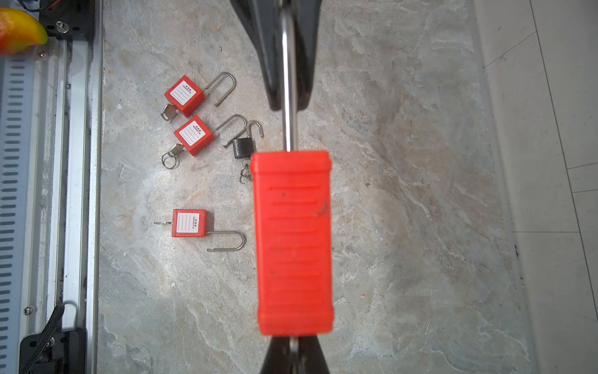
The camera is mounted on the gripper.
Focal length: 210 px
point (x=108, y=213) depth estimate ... 0.320 m
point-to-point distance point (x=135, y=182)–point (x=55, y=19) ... 0.262 m
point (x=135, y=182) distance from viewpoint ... 0.330 m
